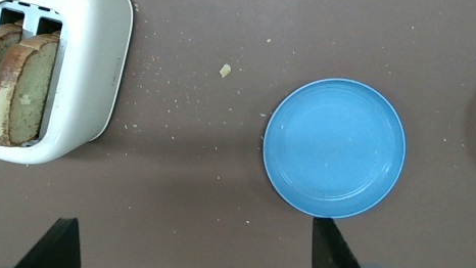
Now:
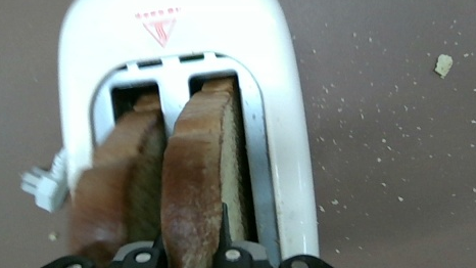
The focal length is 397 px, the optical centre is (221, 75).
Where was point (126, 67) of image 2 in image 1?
[12, 1]
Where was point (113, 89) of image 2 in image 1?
[3, 9]
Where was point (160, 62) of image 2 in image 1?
[29, 5]
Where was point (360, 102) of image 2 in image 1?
[170, 74]
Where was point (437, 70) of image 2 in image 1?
[220, 72]
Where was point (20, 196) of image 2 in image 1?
out of view
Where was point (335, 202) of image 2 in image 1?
[135, 125]
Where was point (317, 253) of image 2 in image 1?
[71, 119]
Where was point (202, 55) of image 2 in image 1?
[49, 10]
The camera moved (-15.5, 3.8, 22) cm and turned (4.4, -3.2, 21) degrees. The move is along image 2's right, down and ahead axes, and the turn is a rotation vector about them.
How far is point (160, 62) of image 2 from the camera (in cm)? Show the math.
In image 1: (29, 5)
Lens distortion: small
Corrected for the turn = (29, 5) rotated by (-4.4, 3.2, -21) degrees = (49, 104)
Shift in x = 49 - 160 = -111 px
Pixels from centre = 49 - 221 = -172 px
Depth = (focal length × move right - pixels from centre × move ahead) / shift = (397 × (-15.5) - (-172) × 22) / (-111) = (-6153.5 - (-3784)) / (-111) = -2369.5 / (-111) = 21.3 cm
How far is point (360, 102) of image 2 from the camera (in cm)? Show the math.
In image 1: (170, 74)
Lens distortion: small
Corrected for the turn = (170, 74) rotated by (-4.4, 3.2, -21) degrees = (200, 118)
Shift in x = 200 - 360 = -160 px
Pixels from centre = 200 - 221 = -21 px
Depth = (focal length × move right - pixels from centre × move ahead) / shift = (397 × (-15.5) - (-21) × 22) / (-160) = (-6153.5 - (-462)) / (-160) = -5691.5 / (-160) = 35.6 cm
